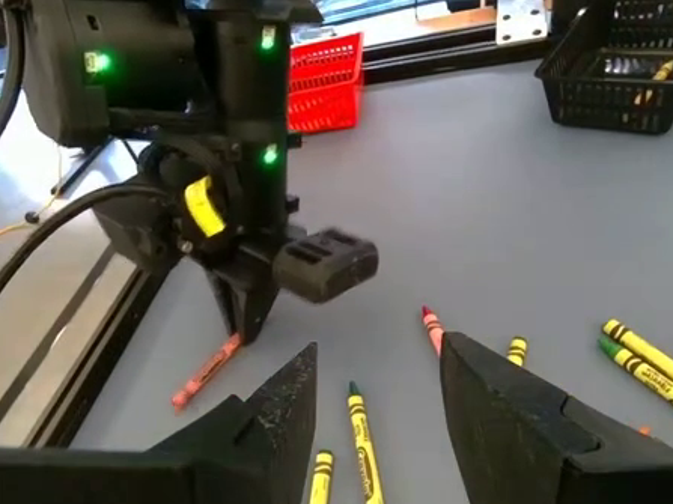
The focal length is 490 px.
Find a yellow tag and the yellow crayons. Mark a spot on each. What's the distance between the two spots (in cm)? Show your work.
Yellow tag: at (199, 208), depth: about 25.1 cm
Yellow crayons: at (672, 388), depth: about 24.0 cm
Gap across the image: about 25.4 cm
Depth gap = 25.1 - 24.0 = 1.1 cm
Straight-line distance = sqrt(gap across the image^2 + depth gap^2) = sqrt(25.4^2 + 1.1^2) = 25.4 cm
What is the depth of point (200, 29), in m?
0.232
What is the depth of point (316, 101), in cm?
49.6
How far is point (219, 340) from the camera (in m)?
0.356
